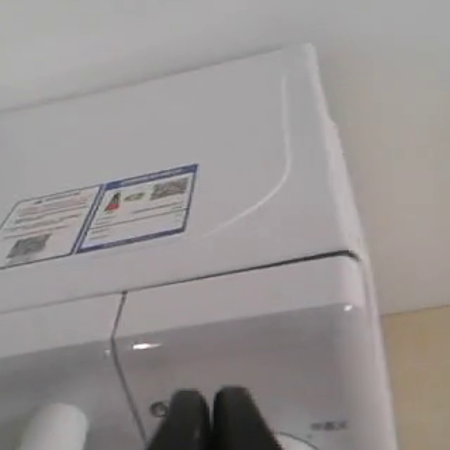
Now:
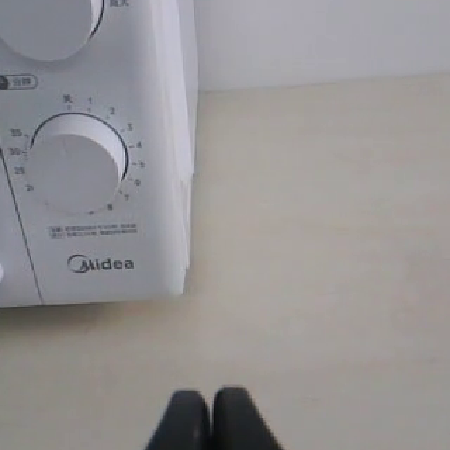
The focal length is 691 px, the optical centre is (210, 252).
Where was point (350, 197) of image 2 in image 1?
out of view
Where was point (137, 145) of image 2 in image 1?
out of view
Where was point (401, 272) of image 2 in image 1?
out of view
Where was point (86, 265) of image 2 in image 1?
out of view
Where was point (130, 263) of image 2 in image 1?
out of view
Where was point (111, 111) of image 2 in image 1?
out of view
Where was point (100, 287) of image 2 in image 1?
out of view
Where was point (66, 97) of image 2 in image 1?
out of view
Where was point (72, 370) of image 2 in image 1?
out of view
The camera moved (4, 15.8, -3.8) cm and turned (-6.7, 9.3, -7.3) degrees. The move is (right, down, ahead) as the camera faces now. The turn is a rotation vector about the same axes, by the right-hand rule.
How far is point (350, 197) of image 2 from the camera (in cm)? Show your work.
Match in image 1: out of view, so can't triangulate
Depth by eye ≈ 49.5 cm
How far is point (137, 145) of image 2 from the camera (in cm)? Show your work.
Match in image 1: out of view, so can't triangulate
Depth by eye ≈ 33.1 cm
